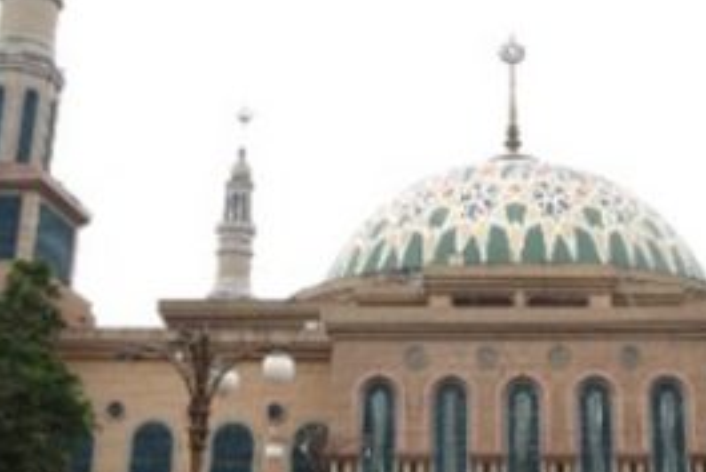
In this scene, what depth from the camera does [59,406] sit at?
38.7 metres

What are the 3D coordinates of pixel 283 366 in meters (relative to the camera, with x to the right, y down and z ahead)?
(-0.82, 1.56, 15.75)

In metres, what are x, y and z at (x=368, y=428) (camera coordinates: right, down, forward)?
(0.67, 7.21, 49.25)

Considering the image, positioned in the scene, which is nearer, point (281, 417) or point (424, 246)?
point (281, 417)

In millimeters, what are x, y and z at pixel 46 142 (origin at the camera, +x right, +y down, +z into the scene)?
(-12764, -3963, 54713)

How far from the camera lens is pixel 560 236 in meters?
59.5

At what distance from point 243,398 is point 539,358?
39.3ft

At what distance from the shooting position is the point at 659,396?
158 ft

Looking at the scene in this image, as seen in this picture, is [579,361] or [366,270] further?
[366,270]

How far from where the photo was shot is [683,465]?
47.2 m

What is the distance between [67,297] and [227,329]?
7.12 metres

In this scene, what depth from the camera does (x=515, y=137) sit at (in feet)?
241

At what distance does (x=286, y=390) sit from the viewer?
52.9 m

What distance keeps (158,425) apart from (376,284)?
42.5 ft

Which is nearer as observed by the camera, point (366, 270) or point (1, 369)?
point (1, 369)

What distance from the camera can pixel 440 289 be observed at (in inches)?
2162

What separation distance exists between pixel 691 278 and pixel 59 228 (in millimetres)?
29725

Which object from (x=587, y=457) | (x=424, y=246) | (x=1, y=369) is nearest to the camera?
(x=1, y=369)

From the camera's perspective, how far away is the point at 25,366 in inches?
1505

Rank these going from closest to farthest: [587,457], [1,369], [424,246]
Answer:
[1,369], [587,457], [424,246]

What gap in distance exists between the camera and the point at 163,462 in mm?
52092

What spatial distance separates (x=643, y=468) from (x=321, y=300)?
64.1 ft

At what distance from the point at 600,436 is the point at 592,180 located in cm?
2094
